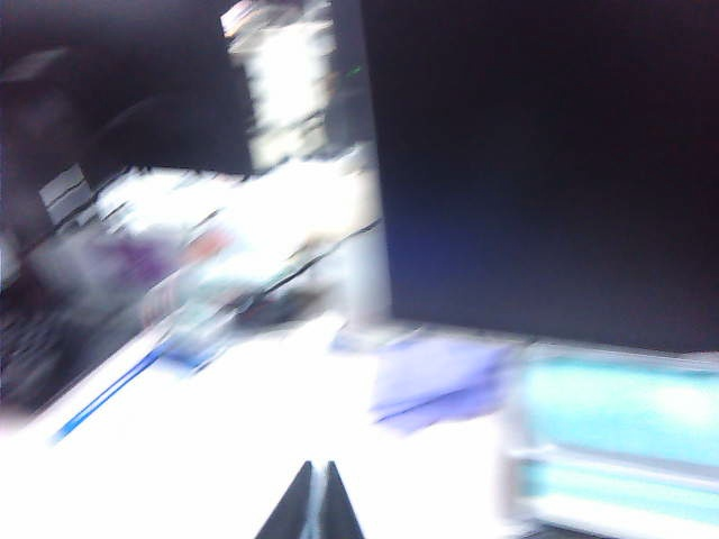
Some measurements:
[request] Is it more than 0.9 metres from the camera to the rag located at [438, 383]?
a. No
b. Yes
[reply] a.
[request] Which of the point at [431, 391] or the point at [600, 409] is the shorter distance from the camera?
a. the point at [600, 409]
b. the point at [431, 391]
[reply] a.
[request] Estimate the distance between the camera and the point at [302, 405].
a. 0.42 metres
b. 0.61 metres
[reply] b.
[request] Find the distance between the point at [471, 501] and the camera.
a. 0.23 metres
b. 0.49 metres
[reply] b.
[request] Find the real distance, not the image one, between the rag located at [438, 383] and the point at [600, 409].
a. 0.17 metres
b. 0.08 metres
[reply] a.
